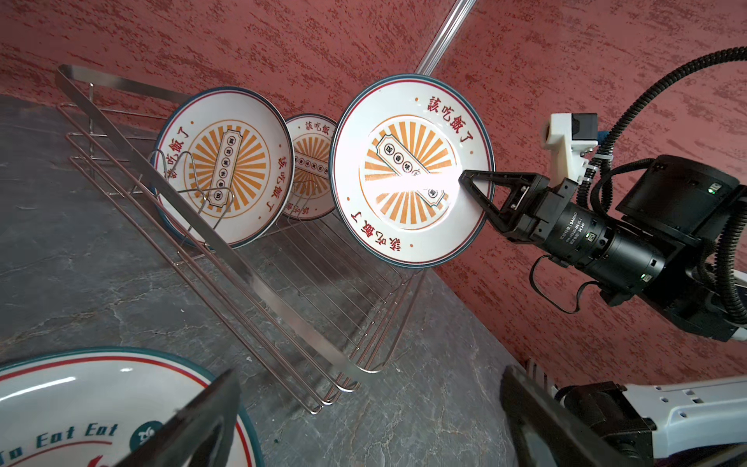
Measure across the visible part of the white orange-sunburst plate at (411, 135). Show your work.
True size: about 19.9 cm
Opposite edges: (393, 264), (427, 77)
Size in pixels = sqrt((427 - 393)^2 + (264 - 77)^2) = 190 px
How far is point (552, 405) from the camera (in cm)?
7.3
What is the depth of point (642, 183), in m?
0.26
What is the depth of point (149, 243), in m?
0.29
